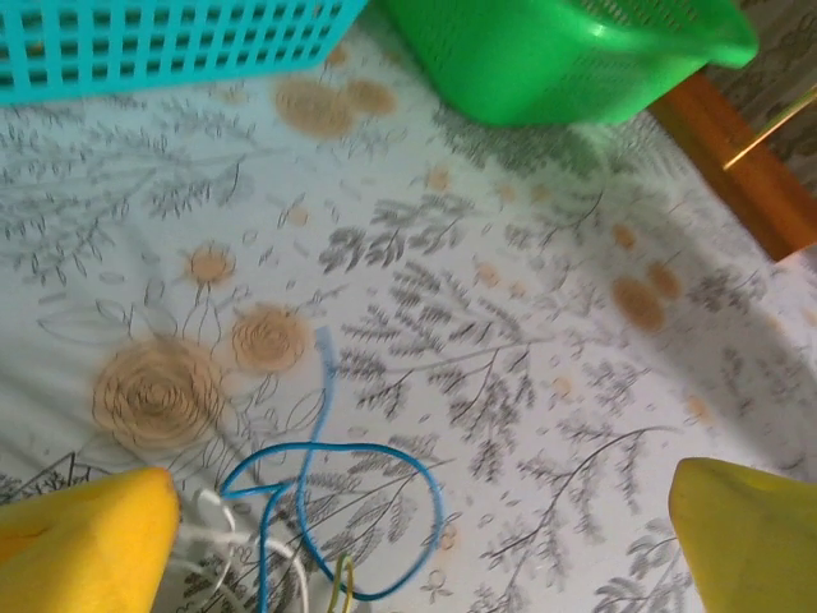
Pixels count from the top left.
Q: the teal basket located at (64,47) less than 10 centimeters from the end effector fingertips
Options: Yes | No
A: No
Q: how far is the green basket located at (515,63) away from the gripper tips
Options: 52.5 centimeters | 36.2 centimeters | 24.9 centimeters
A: 24.9 centimeters
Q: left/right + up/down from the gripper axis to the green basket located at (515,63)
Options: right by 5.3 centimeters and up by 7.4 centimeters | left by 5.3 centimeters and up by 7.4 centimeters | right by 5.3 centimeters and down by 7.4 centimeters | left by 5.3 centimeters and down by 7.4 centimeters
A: right by 5.3 centimeters and up by 7.4 centimeters
